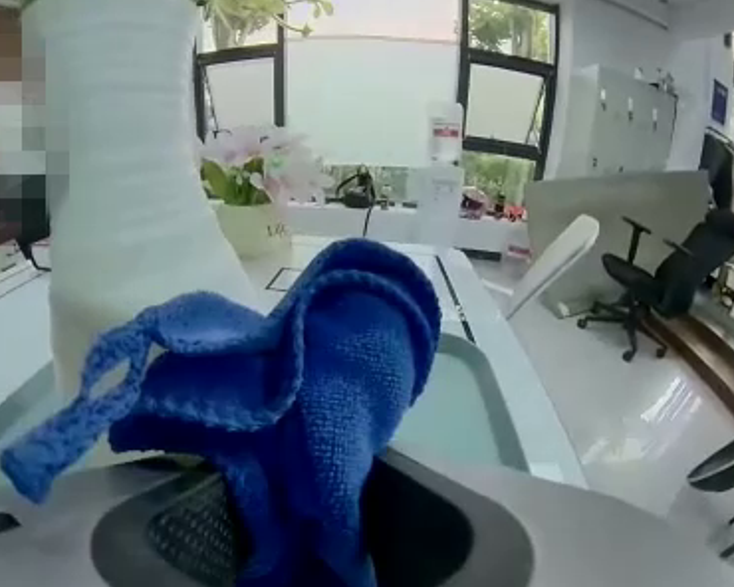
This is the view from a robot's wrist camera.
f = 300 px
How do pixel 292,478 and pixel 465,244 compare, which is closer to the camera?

pixel 292,478

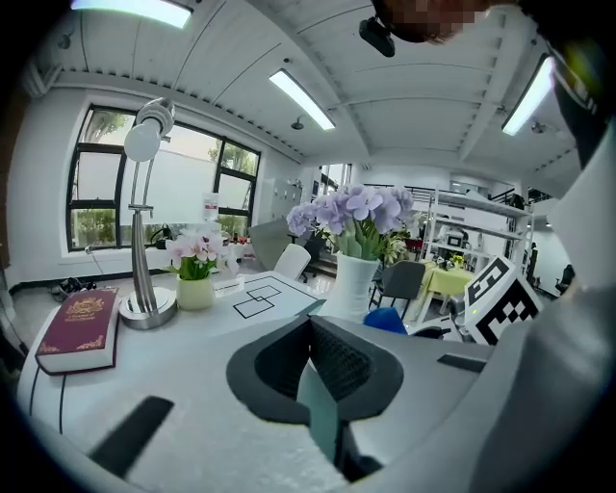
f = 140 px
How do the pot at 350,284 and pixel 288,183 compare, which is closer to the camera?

pot at 350,284

